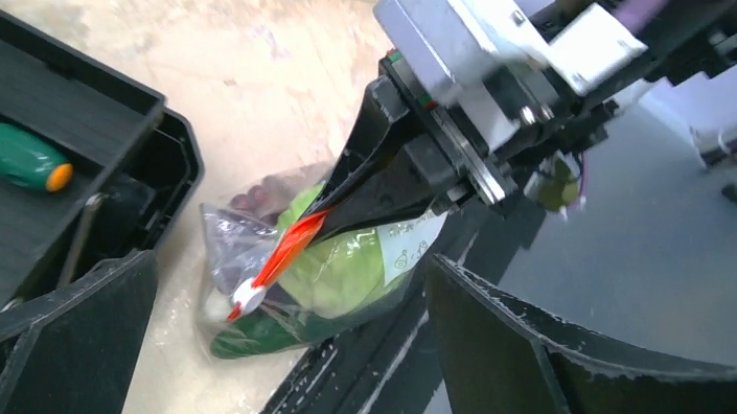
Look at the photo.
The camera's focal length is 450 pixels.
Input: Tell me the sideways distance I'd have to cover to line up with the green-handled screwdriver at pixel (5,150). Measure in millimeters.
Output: left: 151
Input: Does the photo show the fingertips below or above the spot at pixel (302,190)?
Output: below
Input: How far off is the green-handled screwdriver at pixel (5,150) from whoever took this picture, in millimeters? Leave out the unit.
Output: 230
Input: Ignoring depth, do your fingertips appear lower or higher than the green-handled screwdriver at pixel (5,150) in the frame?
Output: lower
